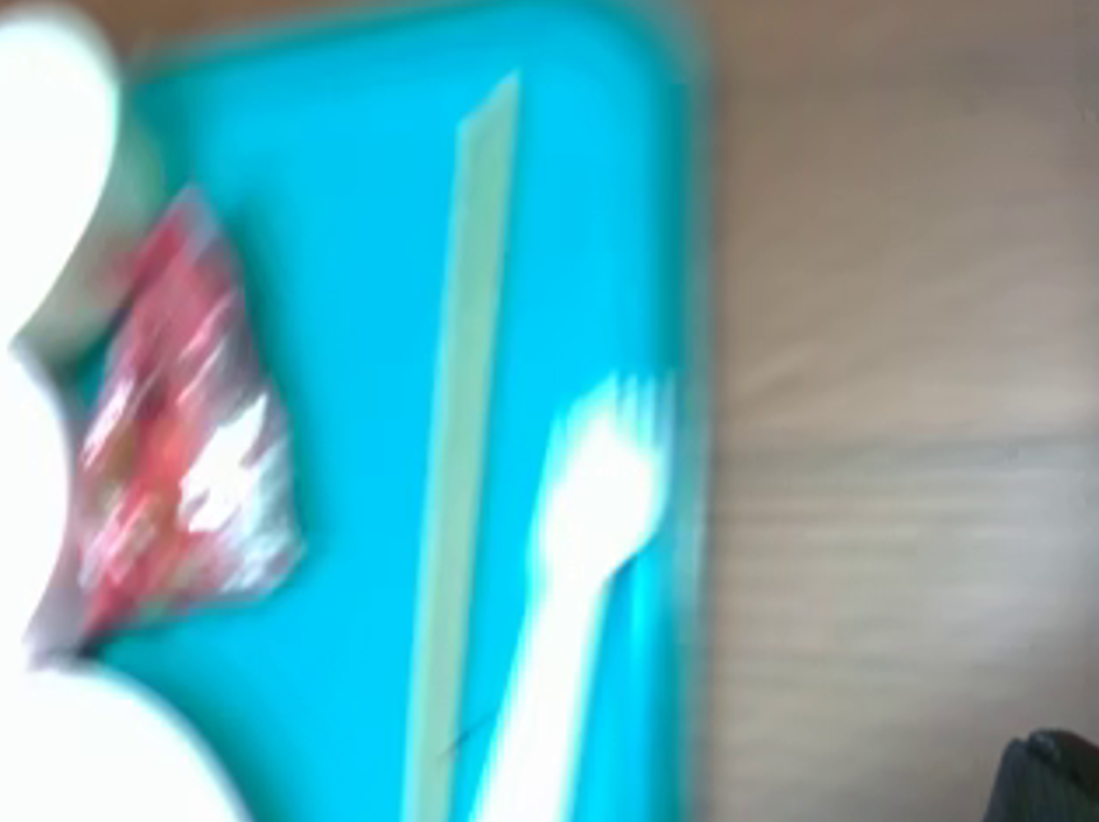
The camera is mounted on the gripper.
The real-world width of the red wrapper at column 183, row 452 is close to 6.2 cm.
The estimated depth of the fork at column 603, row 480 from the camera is 31.9 cm.
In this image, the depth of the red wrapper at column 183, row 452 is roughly 36.5 cm.
